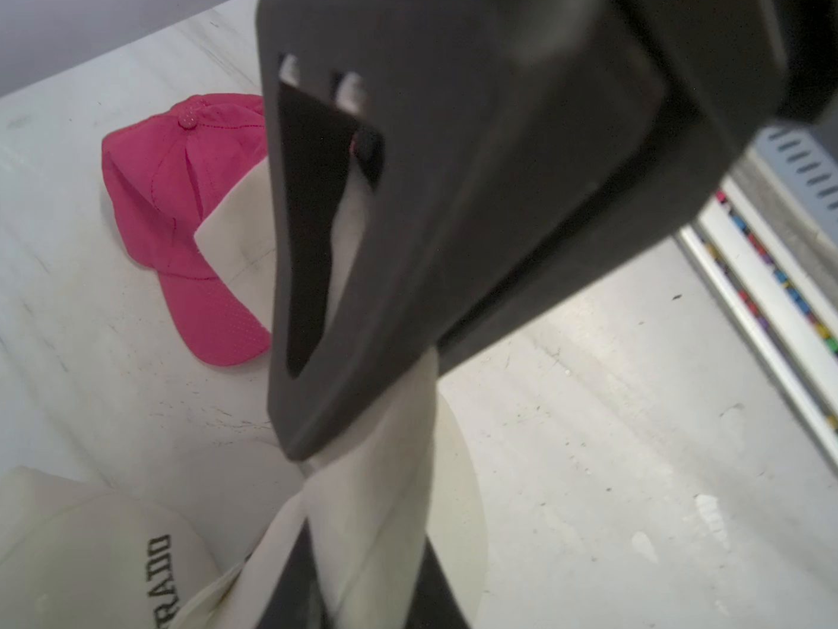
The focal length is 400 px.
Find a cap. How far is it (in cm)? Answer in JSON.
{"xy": [176, 161], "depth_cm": 35.0}
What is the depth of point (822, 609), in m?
0.232
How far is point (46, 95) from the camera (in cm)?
49.6
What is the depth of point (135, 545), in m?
0.240
